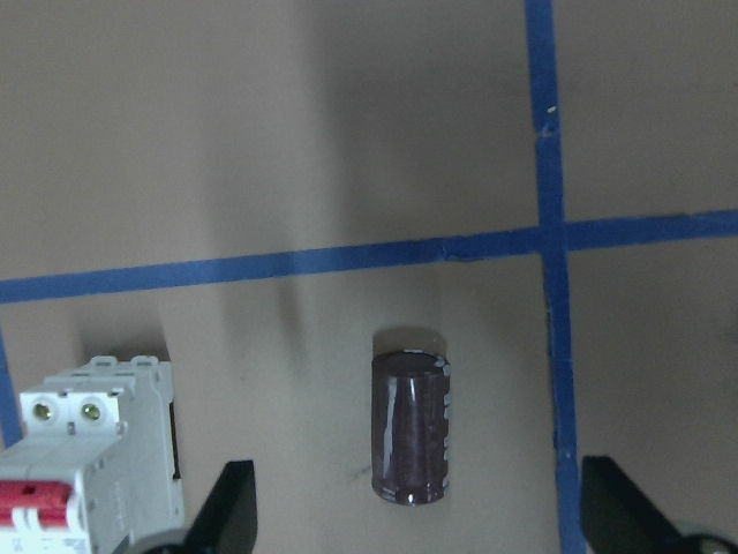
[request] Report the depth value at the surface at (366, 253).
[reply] The depth of the surface at (366, 253) is 21.4 centimeters.
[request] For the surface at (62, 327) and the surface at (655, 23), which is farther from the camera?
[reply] Between the surface at (62, 327) and the surface at (655, 23), the more distant from the lens is the surface at (62, 327).
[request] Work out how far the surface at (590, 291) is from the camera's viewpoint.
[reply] Along the camera's viewing axis, the surface at (590, 291) is 21.0 centimeters out.
